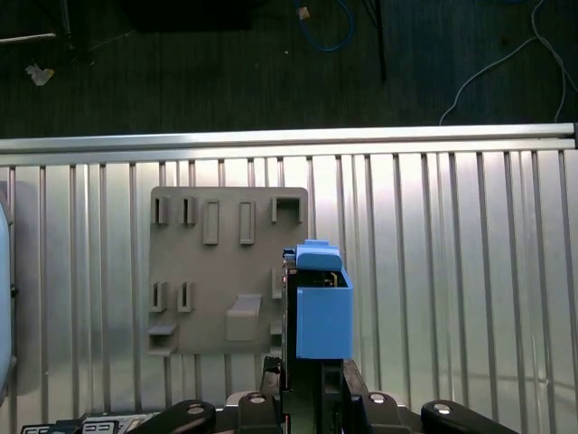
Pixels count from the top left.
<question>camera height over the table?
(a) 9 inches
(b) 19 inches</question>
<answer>(b)</answer>
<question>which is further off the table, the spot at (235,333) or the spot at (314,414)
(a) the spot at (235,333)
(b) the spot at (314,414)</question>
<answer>(b)</answer>
